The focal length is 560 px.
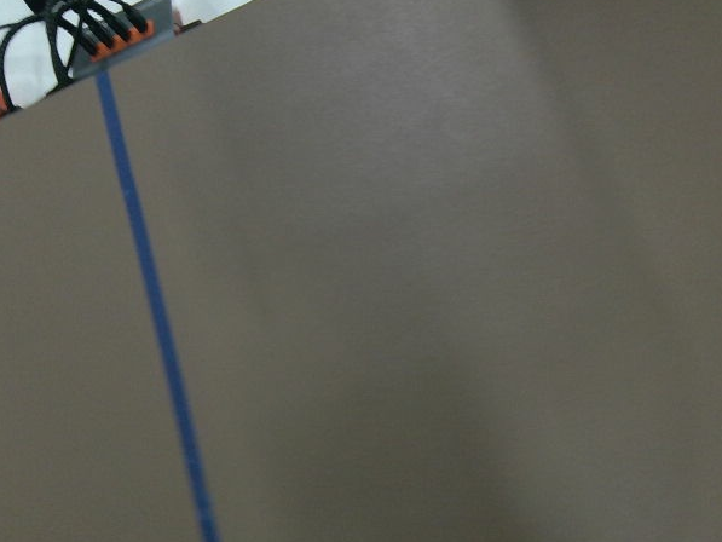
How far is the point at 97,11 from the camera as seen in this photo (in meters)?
0.417

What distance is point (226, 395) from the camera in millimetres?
321

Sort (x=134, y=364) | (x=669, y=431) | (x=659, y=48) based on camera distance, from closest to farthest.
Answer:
(x=669, y=431), (x=659, y=48), (x=134, y=364)

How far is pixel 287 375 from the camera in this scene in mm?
315

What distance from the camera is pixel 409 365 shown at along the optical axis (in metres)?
0.302

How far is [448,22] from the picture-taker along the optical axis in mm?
319

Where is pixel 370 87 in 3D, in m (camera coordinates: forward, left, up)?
(0.324, -0.006, 0.106)

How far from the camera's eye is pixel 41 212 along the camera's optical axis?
14.15 inches

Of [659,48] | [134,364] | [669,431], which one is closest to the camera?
[669,431]

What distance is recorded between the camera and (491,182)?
304 mm

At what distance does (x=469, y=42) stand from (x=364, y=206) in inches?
4.30

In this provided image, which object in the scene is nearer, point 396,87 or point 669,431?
point 669,431

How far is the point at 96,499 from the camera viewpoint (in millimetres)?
330

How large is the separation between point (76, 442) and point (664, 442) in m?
0.327

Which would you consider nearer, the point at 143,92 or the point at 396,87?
the point at 396,87

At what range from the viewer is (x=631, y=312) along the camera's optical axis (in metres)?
0.283

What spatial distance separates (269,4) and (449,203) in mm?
168

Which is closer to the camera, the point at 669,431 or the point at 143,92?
the point at 669,431

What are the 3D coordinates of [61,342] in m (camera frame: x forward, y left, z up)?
(0.346, 0.185, -0.045)

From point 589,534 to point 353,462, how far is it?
12.3 cm

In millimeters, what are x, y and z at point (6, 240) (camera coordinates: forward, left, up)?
(362, 229, 20)

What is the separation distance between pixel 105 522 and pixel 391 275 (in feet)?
0.725

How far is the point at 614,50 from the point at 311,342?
0.229 meters
